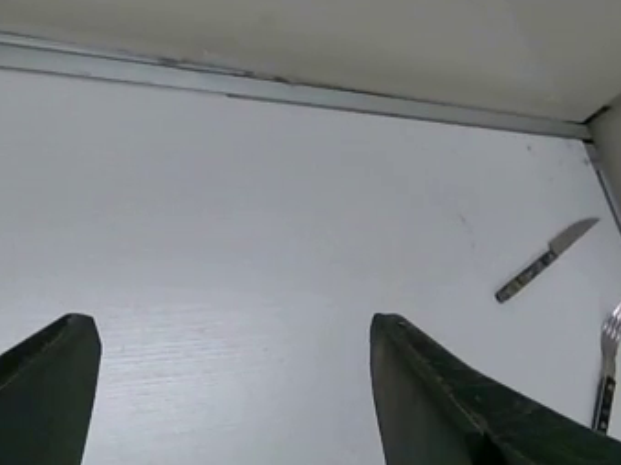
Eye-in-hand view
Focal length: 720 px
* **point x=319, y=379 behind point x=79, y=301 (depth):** 0.08 m
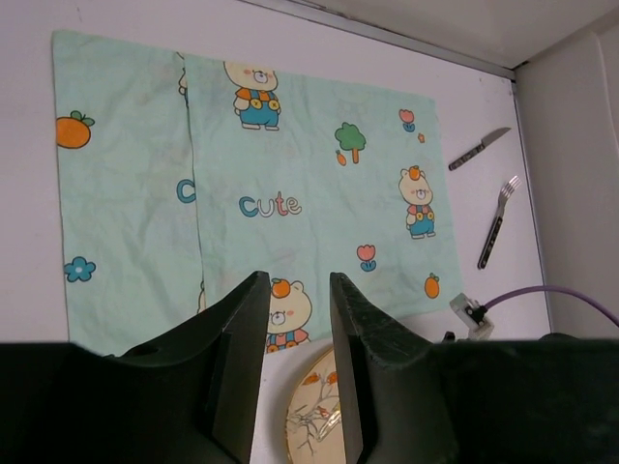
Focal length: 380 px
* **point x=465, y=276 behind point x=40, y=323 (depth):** 0.31 m
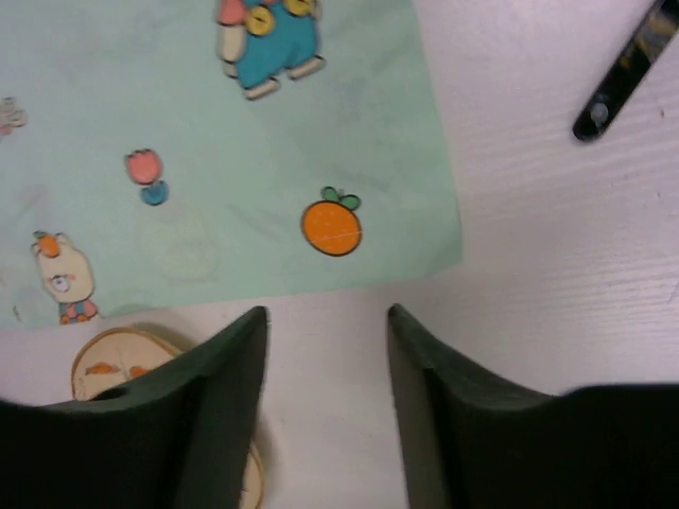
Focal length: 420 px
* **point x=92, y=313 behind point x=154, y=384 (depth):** 0.28 m
